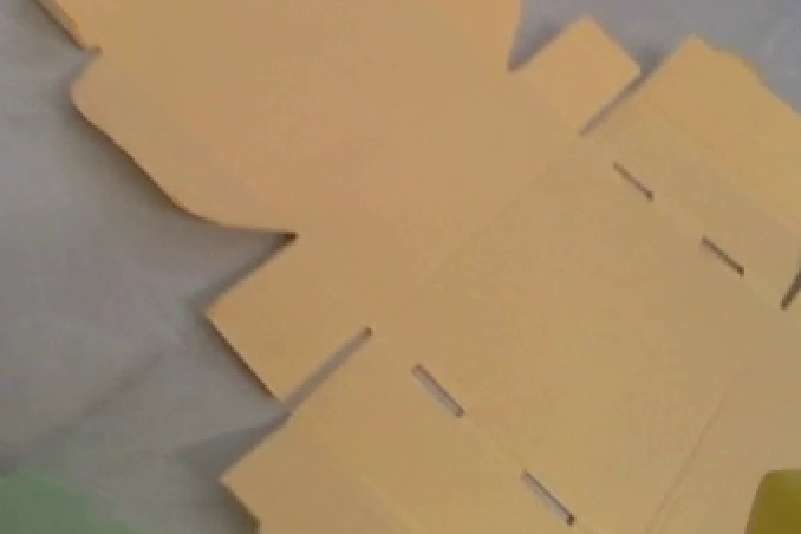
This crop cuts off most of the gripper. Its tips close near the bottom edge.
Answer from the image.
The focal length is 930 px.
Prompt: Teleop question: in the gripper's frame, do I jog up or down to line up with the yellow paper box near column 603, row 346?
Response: down

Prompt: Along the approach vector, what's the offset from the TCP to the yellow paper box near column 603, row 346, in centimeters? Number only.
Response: 19.7

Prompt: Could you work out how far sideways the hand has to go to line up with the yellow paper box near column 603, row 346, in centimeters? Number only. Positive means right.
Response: 11.6

